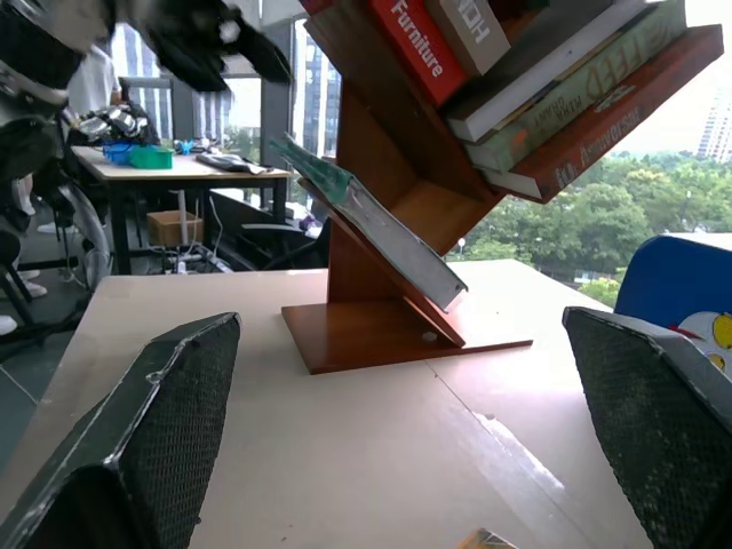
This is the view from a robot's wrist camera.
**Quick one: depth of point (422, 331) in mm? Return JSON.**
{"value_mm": 548}

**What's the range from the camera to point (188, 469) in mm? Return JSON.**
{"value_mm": 73}

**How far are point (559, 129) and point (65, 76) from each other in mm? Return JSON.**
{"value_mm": 424}

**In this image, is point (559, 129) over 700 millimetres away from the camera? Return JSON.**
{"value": false}

